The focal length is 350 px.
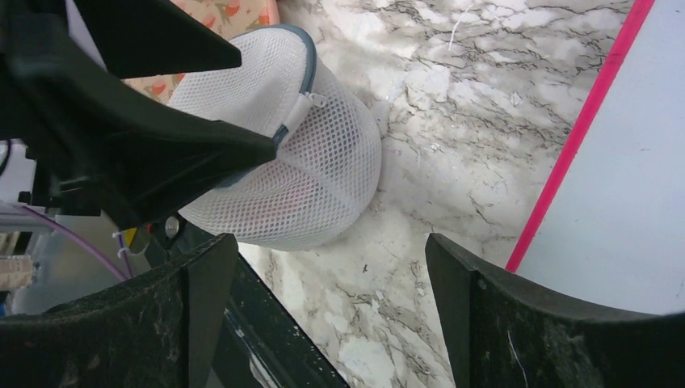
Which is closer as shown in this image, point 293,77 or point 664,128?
point 664,128

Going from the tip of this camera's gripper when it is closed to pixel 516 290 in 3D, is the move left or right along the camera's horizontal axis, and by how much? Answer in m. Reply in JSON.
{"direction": "right", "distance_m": 0.048}

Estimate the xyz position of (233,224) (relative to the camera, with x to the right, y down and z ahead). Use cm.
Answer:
(-7.6, 1.9, 23.8)

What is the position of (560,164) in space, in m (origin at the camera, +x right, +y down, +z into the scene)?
(0.100, -0.015, 0.162)

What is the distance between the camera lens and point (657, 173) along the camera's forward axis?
0.140 metres

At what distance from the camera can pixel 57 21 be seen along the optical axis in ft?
0.323

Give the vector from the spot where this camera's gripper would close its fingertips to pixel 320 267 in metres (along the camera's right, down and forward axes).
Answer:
(-0.017, 0.051, 0.190)

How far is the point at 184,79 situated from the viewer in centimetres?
27.6

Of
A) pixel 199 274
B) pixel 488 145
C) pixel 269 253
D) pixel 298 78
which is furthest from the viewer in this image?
pixel 269 253

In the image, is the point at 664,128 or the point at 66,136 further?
the point at 664,128

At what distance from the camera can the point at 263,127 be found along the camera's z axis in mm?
234

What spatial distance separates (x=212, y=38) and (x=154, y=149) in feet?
0.298

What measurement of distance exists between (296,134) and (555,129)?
18.0 cm

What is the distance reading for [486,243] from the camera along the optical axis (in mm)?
261

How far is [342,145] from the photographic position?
0.823 feet

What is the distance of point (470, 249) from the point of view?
0.876ft

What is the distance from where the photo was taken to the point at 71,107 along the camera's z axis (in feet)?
0.352

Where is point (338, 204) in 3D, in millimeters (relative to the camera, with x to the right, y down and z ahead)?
(-5, 6, 267)

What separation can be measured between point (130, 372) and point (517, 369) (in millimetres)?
82

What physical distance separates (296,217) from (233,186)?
0.158ft

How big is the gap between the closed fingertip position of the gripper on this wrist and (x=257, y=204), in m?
0.104

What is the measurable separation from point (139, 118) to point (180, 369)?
8.4 cm

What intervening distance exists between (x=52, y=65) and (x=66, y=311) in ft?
0.213

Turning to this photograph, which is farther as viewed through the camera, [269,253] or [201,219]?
[269,253]

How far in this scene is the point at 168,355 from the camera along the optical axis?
0.090m

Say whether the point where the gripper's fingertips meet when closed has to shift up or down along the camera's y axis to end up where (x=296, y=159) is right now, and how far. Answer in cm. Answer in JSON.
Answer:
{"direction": "up", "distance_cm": 4.3}

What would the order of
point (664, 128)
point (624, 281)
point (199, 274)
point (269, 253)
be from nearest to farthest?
1. point (199, 274)
2. point (664, 128)
3. point (624, 281)
4. point (269, 253)
